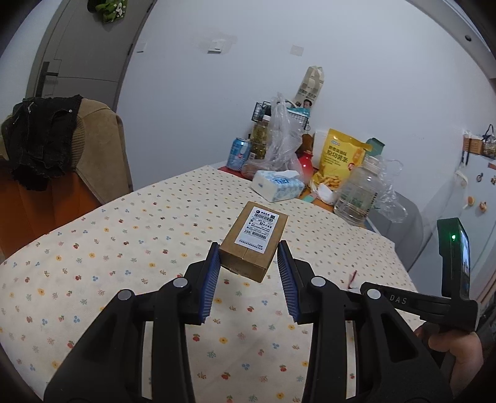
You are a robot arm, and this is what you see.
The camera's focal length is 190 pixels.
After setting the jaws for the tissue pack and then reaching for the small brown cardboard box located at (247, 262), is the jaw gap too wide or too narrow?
too wide
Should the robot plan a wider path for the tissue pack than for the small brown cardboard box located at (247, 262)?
yes
